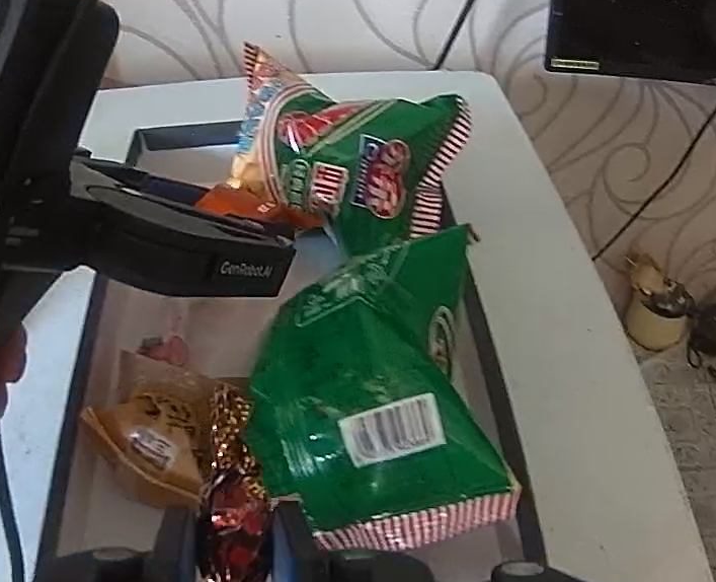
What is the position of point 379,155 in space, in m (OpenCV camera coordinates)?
(0.011, -0.064, 0.355)

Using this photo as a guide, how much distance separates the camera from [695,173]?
0.781 m

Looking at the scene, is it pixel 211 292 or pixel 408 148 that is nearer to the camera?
pixel 211 292

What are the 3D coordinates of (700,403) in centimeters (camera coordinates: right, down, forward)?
(40.3, 12.2, 80.6)

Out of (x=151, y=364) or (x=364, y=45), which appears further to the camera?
(x=364, y=45)

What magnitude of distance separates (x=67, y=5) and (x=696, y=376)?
33.13 inches

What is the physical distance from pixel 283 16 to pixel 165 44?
114mm

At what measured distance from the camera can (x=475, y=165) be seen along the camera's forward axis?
48.1 centimetres

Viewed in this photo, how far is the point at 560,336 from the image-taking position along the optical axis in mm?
369

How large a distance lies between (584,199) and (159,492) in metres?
0.652

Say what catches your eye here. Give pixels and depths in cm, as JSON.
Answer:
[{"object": "tan packet", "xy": [149, 439], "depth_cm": 26.0}]

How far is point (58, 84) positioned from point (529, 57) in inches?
23.74

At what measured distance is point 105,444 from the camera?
26.2cm

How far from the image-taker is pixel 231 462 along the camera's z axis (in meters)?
0.150

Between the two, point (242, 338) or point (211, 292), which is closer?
point (211, 292)

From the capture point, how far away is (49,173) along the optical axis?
0.179 metres

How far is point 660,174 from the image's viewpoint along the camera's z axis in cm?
78.2

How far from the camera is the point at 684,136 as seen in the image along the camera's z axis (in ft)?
2.459
